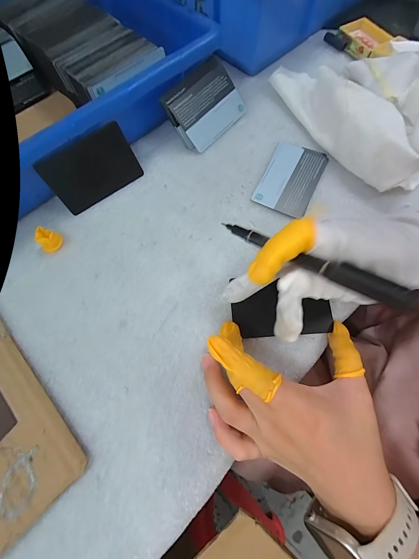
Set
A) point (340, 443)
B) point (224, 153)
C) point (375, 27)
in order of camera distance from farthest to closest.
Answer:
point (375, 27), point (224, 153), point (340, 443)

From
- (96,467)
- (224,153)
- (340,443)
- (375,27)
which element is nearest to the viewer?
(340,443)

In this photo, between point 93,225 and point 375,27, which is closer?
point 93,225

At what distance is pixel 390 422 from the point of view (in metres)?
0.26

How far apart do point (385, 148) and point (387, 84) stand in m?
0.09

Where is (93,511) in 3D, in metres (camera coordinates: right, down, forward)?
(-0.081, 0.163, 0.178)

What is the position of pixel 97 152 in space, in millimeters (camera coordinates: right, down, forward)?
(-109, -122, 245)

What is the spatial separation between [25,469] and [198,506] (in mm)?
125

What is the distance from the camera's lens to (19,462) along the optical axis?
18.1 centimetres

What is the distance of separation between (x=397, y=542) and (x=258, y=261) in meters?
0.19

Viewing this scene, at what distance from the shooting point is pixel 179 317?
0.726 ft

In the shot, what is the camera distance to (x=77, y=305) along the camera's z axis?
0.742 ft

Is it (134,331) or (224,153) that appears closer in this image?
(134,331)

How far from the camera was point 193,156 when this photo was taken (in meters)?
0.28

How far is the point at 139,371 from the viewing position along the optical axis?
0.669 ft

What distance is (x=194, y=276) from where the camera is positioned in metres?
0.23

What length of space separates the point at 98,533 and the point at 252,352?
16.4 centimetres

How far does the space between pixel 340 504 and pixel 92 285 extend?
25.0 centimetres

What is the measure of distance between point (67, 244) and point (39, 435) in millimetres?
162

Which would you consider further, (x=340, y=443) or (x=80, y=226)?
(x=80, y=226)

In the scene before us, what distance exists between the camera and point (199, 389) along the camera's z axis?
204 millimetres

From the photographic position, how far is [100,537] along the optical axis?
17.3 centimetres

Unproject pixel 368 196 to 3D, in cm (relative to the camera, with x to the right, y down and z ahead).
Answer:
(16.1, -8.4, 25.6)
